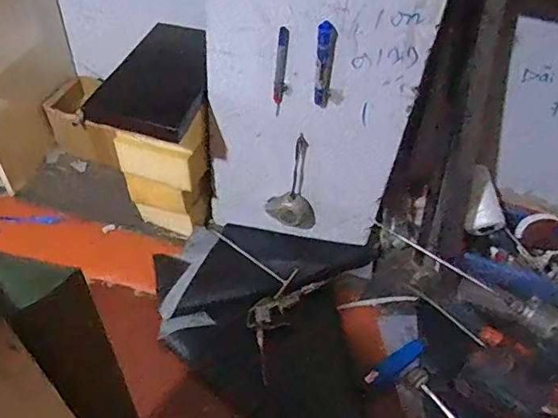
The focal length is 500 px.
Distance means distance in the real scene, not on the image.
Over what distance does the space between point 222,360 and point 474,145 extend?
0.577 metres

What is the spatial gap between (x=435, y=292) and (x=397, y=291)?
0.251ft

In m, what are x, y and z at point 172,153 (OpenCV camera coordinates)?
(-0.180, -0.094, 0.833)

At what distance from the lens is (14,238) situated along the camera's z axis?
98.4 cm

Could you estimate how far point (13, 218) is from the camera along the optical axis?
995 millimetres

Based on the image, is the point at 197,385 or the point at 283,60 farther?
the point at 197,385

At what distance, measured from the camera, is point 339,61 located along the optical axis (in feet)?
2.298

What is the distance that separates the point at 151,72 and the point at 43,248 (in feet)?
1.358

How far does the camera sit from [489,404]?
829mm

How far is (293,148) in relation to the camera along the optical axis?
832 millimetres

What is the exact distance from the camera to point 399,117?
75.1 cm

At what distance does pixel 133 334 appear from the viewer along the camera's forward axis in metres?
0.865

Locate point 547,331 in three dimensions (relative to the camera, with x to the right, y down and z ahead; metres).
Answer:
(0.354, 0.160, 0.697)

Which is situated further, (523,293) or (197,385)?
(523,293)

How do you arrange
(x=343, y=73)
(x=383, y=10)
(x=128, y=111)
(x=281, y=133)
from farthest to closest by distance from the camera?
(x=128, y=111)
(x=281, y=133)
(x=343, y=73)
(x=383, y=10)

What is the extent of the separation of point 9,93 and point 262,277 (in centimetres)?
63.2

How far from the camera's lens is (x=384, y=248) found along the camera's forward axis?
1.004 m

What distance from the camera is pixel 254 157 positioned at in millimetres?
877

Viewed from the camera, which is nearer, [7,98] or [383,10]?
[383,10]

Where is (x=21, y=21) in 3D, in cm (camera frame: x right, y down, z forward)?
(-50.5, -36.8, 93.2)

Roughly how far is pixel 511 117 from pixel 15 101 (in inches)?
39.58

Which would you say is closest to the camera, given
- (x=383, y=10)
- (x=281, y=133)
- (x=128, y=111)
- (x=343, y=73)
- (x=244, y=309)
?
(x=383, y=10)

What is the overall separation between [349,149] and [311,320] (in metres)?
0.312
